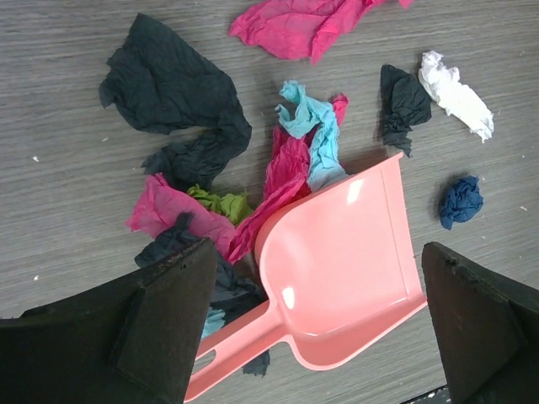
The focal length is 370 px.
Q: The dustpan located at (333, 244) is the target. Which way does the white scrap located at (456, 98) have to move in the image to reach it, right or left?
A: left
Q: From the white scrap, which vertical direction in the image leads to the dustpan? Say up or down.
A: down
